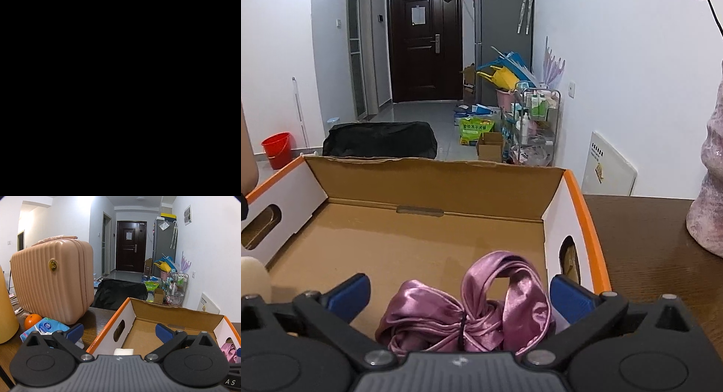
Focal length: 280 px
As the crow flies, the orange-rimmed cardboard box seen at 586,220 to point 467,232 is 13.8 centimeters.
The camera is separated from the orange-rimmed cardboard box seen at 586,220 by 19.7 centimeters.
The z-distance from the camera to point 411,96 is 420.3 centimeters.
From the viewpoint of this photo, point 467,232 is 29.6 centimeters away.
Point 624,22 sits 78.7 centimeters from the camera.
